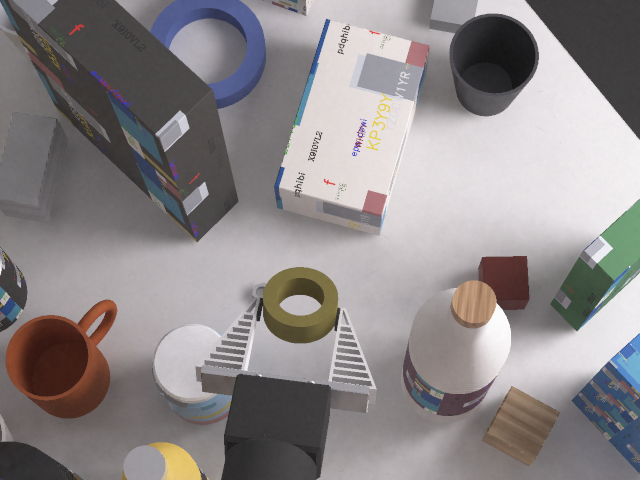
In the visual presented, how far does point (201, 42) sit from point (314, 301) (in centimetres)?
27.2

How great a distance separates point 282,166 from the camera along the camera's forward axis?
1.266 m

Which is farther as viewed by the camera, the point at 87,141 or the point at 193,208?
the point at 87,141

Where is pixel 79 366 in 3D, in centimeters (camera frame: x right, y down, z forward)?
(-21.2, 11.2, 128.2)

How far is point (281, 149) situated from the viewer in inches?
52.69

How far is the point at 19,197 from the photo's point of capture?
1.273m

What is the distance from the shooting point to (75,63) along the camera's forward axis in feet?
3.531

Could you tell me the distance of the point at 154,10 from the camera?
1.378m

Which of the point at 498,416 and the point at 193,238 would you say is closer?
the point at 498,416

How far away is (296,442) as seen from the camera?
0.894 metres

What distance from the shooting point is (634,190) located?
132.3 cm

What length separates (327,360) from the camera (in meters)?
1.285

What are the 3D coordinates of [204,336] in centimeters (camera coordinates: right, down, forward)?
(-9.3, 7.8, 117.2)

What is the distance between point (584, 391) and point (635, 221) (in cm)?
16.8

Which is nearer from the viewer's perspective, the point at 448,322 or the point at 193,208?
the point at 448,322

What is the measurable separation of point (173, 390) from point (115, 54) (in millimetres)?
275

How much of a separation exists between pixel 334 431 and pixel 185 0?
1.387 ft

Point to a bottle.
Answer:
(455, 352)
